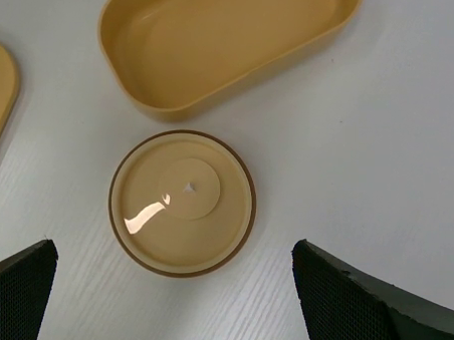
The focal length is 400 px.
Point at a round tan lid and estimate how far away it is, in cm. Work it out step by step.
Location: (183, 193)
Opposite edges: (109, 203), (255, 203)
Size in pixels = 255 - 109 = 146 px
Actual size ≈ 10.9 cm
Distance = focal length · actual size / size in pixels = 400 · 10.9 / 146 = 29.9 cm
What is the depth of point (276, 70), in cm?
30.2
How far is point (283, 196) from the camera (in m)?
0.304
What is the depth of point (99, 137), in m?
0.314
